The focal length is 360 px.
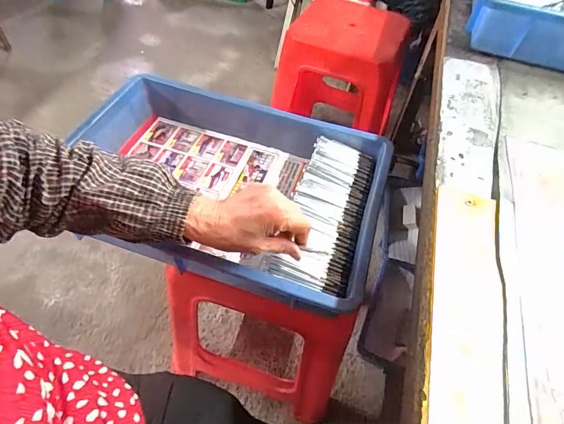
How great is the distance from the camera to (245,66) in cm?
163.4

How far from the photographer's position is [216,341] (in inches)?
35.22

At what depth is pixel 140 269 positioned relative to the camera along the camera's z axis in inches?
38.28

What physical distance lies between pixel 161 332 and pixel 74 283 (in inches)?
10.80

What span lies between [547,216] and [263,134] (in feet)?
1.337

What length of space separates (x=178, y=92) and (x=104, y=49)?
1.373 m

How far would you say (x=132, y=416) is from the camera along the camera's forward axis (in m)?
0.352

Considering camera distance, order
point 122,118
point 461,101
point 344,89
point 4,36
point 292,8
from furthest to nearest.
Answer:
point 4,36, point 292,8, point 344,89, point 122,118, point 461,101

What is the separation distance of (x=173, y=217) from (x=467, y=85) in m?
0.422

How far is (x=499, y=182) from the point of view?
0.374 m

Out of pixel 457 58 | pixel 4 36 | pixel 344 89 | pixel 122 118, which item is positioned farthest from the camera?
pixel 4 36

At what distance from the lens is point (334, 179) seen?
1.700 ft

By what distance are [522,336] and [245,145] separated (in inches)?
18.64

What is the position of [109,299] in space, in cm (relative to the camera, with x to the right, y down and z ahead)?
(-45.4, 22.9, 94.7)

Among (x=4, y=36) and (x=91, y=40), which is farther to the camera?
(x=91, y=40)

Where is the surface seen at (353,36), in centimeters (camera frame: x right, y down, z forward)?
(18.0, -44.4, 91.0)

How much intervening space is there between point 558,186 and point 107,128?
611 millimetres

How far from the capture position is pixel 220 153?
604 millimetres

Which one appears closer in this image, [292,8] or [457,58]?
[457,58]

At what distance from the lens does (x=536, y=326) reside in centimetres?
28.3

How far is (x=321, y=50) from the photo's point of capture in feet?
2.854

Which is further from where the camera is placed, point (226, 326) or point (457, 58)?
point (226, 326)

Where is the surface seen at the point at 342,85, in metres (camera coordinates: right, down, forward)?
(0.212, -0.441, 1.257)
